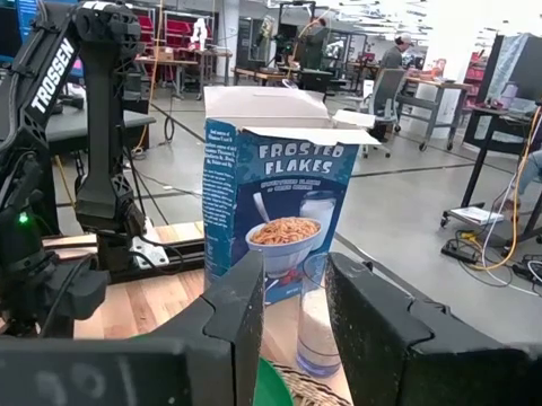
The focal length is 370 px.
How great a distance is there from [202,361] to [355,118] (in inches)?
23.15

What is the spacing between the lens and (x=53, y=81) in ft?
1.290

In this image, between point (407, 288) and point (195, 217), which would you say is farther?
point (195, 217)

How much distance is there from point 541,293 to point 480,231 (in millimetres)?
678

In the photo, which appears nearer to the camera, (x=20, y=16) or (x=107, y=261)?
(x=107, y=261)

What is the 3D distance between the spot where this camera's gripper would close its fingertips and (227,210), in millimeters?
415

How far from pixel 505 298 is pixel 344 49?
428.9cm

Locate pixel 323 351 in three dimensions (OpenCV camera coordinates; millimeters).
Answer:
(66, 189, 464)

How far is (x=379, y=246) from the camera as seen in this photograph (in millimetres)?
2842

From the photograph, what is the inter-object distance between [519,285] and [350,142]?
267.8 centimetres

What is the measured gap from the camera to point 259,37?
5.426 m

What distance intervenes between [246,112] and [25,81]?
0.888 ft

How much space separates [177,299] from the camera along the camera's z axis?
0.599 metres

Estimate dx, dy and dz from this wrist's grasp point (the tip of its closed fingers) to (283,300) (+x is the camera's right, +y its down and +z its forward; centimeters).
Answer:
(1.4, 15.0, 52.3)

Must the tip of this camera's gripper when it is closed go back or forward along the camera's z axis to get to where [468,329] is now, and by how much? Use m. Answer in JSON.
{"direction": "back", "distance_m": 0.048}

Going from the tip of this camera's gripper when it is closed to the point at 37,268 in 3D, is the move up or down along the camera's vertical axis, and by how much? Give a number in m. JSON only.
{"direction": "down", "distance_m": 0.051}

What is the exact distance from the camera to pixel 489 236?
2.852 m

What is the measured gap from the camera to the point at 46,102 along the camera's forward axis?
383 millimetres

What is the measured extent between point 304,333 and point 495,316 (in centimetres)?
220.3

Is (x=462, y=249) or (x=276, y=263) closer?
(x=276, y=263)

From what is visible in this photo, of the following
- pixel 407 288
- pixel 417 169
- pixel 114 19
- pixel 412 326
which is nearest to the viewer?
pixel 412 326

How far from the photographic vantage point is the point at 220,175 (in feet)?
1.682

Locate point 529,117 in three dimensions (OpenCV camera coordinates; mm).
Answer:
(2068, -685, 2954)

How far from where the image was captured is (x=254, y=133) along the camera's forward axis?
0.460m

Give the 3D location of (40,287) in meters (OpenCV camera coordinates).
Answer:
(-0.246, 0.089, 0.378)

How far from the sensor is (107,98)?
19.67 inches

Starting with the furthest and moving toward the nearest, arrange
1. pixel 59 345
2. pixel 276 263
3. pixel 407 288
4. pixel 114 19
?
1. pixel 407 288
2. pixel 276 263
3. pixel 114 19
4. pixel 59 345
